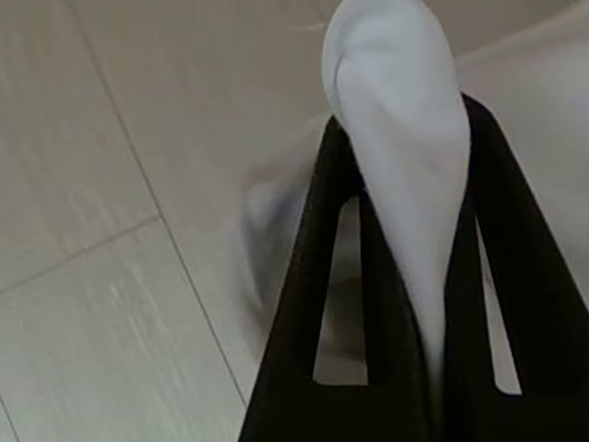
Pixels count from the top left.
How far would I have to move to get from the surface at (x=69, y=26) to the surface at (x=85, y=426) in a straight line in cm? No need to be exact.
35 centimetres
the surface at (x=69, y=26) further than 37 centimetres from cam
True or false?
True
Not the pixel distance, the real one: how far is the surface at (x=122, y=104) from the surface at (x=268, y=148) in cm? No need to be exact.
13 centimetres
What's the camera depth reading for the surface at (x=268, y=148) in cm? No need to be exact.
75 centimetres
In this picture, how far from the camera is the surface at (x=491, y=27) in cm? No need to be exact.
70 centimetres
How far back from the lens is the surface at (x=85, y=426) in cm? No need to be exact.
77 centimetres
